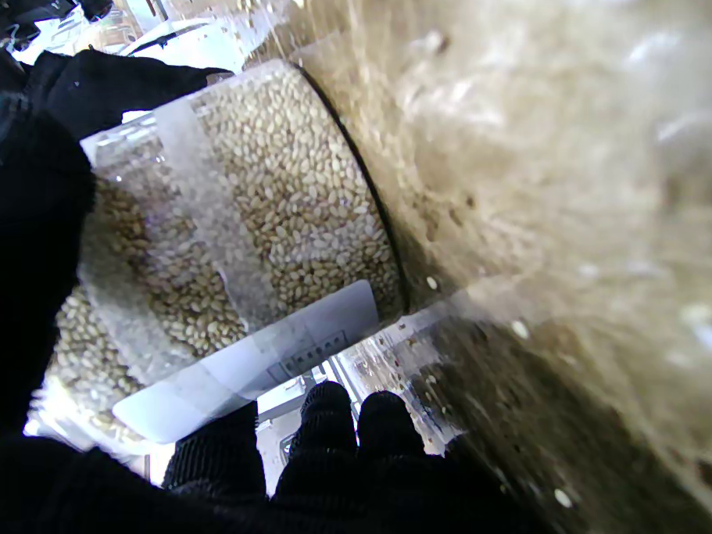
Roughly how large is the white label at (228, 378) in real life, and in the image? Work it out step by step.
True span ≈ 5.5 cm
Edge pixels: (132, 428), (375, 305)
Span in pixels = √((375 − 132)² + (428 − 305)²) = 272 px
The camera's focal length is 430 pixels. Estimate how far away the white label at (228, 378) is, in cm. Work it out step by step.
Distance = focal length × true span / span in pixels = 430 × 5.5 / 272 = 8.7 cm
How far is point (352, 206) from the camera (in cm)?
8.5
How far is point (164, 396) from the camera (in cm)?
8.2
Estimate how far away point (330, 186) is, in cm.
8.5
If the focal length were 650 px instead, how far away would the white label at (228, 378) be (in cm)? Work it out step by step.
Distance = focal length × true span / span in pixels = 650 × 5.5 / 272 = 13.1 cm
